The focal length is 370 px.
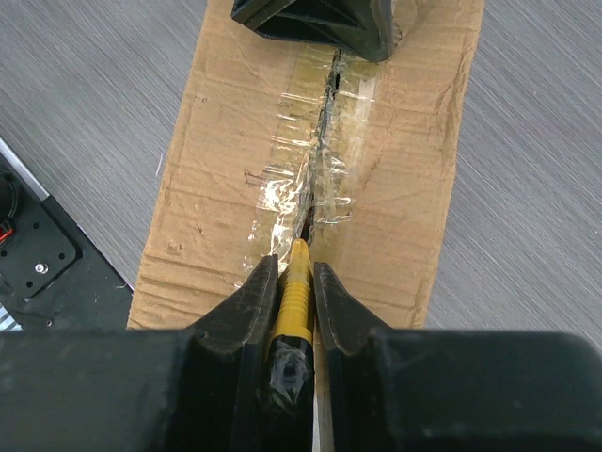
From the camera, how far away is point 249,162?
7.44 inches

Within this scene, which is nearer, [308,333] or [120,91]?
[308,333]

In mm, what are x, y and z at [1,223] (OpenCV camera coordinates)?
(-286, -2, 346)

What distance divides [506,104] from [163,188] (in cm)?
35.2

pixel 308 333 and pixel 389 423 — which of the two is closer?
pixel 389 423

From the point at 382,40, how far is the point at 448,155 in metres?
0.065

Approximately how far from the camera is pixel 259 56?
0.196m

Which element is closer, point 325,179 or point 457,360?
point 457,360

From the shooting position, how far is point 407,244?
18.6 centimetres

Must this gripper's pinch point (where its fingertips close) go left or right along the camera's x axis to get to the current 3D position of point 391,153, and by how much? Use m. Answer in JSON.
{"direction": "right", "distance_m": 0.049}

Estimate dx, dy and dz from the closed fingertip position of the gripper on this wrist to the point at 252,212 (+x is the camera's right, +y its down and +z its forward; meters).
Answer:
(-0.022, -0.025, 0.038)

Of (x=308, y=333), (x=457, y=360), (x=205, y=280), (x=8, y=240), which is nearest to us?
(x=457, y=360)

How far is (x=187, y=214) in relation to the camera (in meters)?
0.188

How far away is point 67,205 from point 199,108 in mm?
256

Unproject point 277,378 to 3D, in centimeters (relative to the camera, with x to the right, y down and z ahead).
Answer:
(-0.5, 3.3, 8.1)

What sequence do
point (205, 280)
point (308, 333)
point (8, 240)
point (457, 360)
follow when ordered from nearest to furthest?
point (457, 360)
point (308, 333)
point (205, 280)
point (8, 240)

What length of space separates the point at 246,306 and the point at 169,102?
13.38 inches

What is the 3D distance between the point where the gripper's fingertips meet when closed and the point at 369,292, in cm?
5.2

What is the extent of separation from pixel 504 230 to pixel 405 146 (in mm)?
231

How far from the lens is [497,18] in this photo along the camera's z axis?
1.253 feet

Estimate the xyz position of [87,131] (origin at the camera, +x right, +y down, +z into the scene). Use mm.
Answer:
(-220, -96, 372)

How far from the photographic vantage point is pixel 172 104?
37.5 centimetres

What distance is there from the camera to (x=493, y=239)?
36.2 cm

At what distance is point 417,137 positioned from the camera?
19.1 cm

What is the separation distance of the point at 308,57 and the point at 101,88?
0.924ft

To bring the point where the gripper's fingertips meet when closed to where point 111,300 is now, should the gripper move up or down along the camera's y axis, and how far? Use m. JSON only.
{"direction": "down", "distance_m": 0.055}

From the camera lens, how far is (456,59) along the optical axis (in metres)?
0.193
